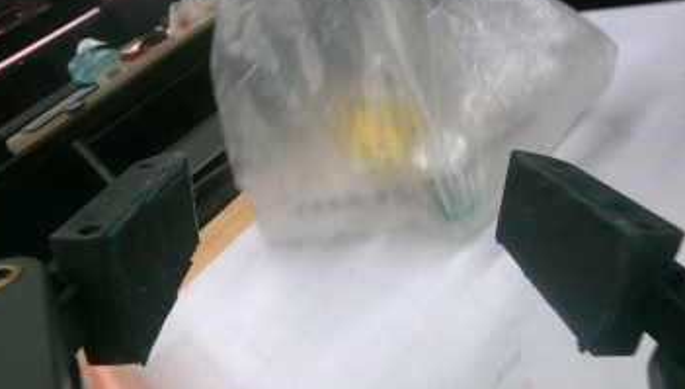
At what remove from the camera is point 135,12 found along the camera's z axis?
4.705 ft

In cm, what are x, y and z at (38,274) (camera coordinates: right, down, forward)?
(-4.8, 1.3, 6.4)

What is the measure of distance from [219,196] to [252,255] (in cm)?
165.3

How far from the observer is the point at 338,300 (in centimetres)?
31.4

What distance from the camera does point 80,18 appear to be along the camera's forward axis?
4.384 ft

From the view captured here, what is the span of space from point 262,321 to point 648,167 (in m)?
0.298

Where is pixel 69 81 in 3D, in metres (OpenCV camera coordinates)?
(-0.910, -0.377, 1.378)

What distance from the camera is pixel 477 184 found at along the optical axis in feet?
0.999

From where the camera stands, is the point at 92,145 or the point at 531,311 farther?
the point at 92,145

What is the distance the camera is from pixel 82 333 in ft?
0.229

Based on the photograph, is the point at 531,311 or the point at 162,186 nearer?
the point at 162,186

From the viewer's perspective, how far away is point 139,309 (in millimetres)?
76

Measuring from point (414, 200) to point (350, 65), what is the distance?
108 millimetres

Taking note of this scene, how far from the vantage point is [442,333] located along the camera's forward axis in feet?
0.860

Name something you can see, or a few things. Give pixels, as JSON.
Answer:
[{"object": "bag", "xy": [391, 98]}]

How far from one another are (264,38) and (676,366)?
0.279 meters

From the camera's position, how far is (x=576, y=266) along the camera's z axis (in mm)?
84

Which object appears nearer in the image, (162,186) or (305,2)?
(162,186)
